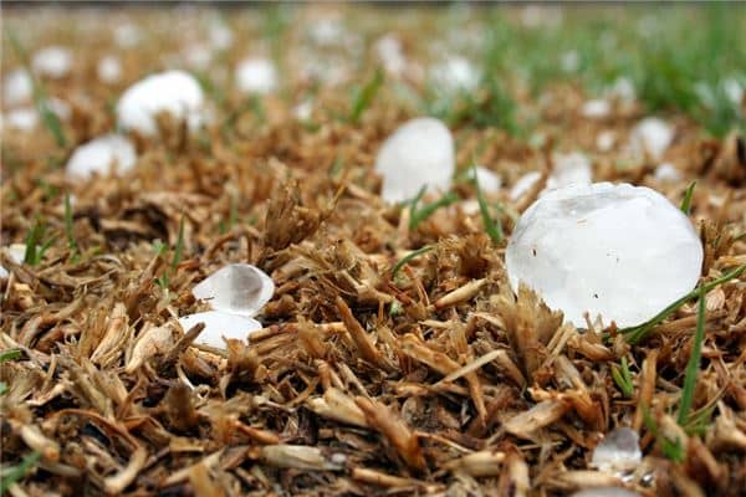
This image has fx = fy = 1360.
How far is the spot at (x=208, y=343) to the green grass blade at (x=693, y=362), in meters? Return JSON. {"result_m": 0.105}
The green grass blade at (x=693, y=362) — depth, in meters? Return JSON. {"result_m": 0.261}
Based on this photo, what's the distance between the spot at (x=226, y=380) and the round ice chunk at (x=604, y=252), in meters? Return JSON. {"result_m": 0.084}
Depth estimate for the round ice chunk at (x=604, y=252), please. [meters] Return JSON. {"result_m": 0.282}
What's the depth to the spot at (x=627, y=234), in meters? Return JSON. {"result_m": 0.282}
